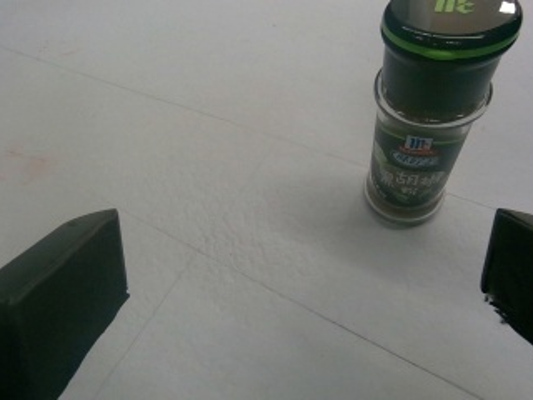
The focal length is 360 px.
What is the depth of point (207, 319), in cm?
18.2
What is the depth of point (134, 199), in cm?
23.3
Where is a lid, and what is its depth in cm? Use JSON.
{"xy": [442, 29], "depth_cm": 11.0}
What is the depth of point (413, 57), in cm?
11.4
